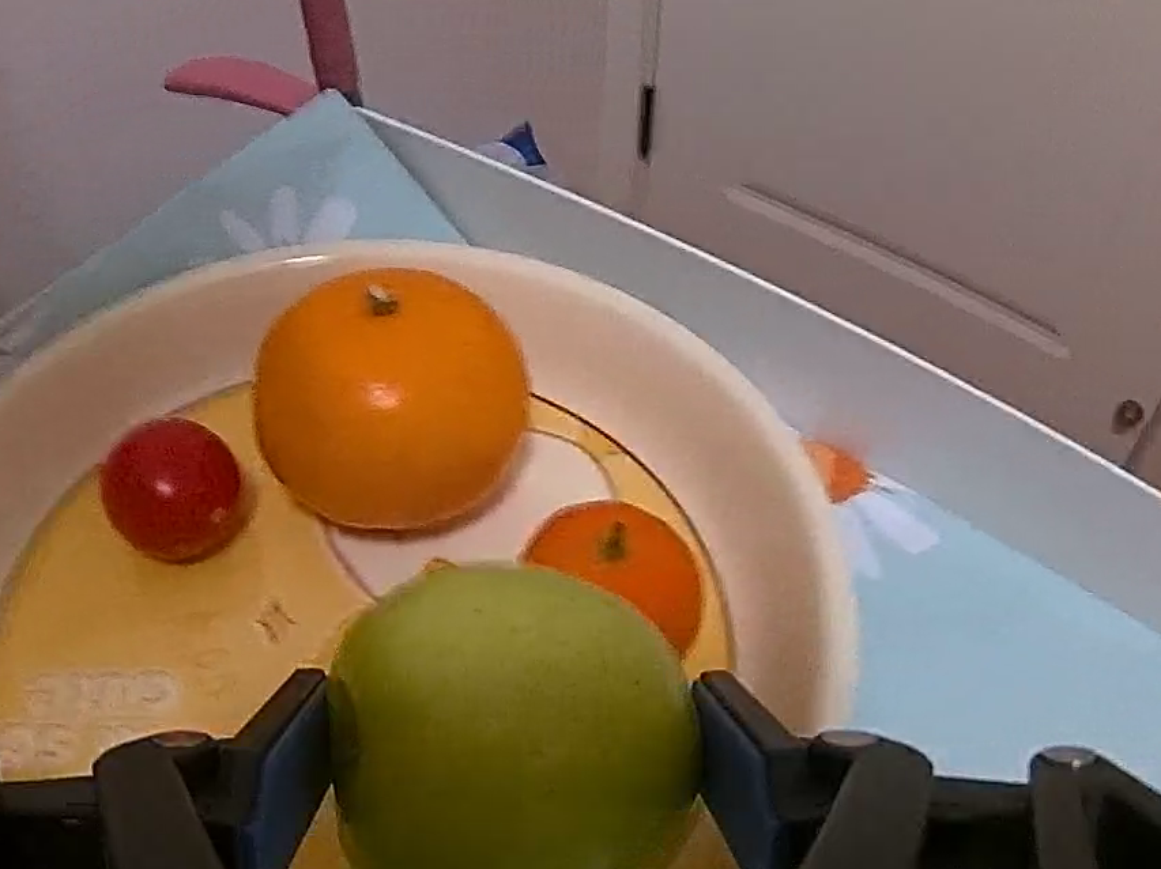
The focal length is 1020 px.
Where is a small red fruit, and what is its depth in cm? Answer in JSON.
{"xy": [173, 490], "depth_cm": 20.9}
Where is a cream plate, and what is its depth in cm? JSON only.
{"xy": [779, 487], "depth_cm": 20.4}
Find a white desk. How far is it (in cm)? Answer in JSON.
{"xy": [969, 460], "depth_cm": 22.2}
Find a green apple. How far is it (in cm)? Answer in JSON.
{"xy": [513, 745], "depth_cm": 11.3}
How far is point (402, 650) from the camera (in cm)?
12.1
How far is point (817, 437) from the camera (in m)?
0.248
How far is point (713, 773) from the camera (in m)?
0.119
